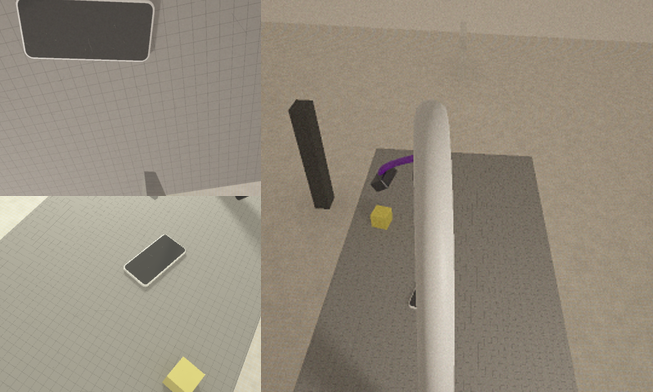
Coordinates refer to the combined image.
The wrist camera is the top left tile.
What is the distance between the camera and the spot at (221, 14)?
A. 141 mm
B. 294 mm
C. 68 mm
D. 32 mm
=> B.
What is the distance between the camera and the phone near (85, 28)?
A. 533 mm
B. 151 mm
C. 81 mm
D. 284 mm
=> D.
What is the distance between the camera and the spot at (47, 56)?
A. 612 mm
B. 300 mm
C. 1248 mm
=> B.
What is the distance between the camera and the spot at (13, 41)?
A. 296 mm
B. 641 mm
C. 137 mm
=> A.
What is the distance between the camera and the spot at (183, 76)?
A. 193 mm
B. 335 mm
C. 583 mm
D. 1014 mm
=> B.
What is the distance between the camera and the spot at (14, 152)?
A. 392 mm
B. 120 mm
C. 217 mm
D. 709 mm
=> A.
